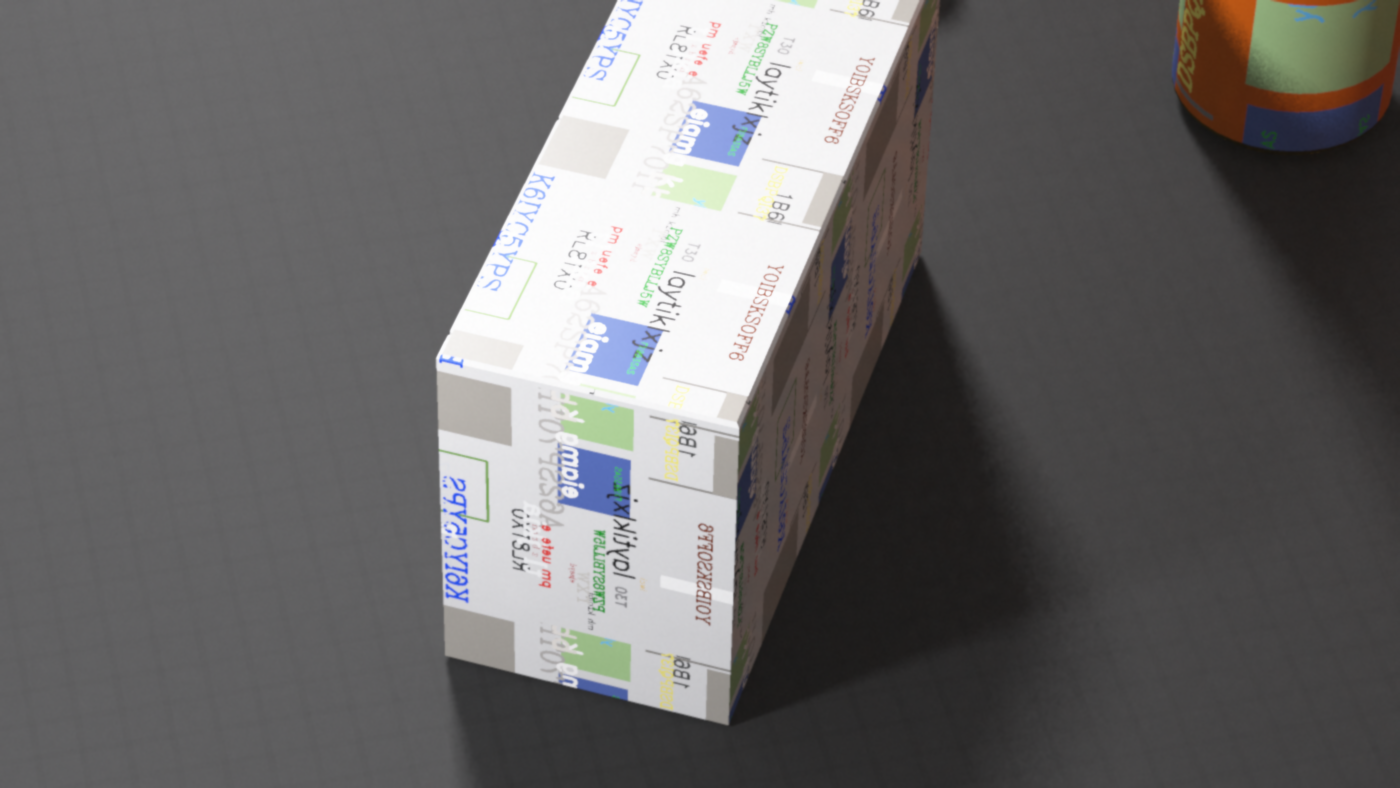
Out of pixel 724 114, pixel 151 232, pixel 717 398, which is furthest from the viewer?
pixel 151 232

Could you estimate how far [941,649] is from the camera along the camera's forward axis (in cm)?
96.9

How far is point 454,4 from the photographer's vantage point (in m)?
1.12

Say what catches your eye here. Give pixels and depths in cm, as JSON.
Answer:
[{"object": "box", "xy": [679, 340], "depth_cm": 90.6}]

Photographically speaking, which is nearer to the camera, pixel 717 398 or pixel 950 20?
pixel 717 398

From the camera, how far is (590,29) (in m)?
1.11

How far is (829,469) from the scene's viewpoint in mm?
1002

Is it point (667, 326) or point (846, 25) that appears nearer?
point (667, 326)

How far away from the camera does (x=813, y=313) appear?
94.0 cm

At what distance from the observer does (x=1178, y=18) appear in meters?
1.09

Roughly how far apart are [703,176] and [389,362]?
0.389ft

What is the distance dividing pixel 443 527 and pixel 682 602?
52 millimetres

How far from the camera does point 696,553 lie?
3.012ft

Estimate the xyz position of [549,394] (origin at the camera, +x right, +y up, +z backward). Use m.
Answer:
(-0.030, 0.000, -0.899)

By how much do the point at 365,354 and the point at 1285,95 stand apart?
0.23 meters

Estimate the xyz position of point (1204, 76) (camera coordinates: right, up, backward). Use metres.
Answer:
(0.120, 0.075, -1.076)

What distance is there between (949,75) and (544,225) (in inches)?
7.93

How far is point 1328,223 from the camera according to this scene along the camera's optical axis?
1.07 m
